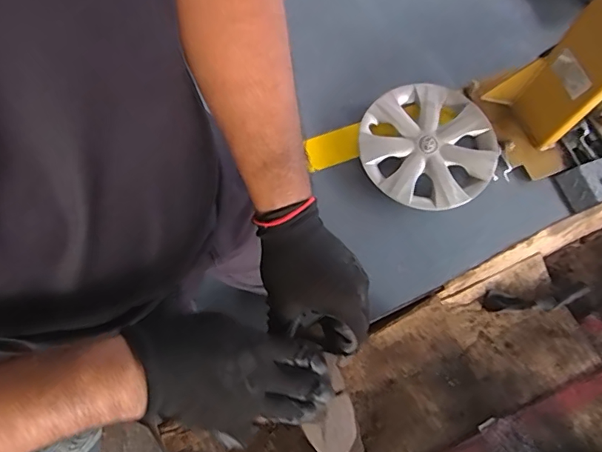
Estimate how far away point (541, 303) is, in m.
0.497
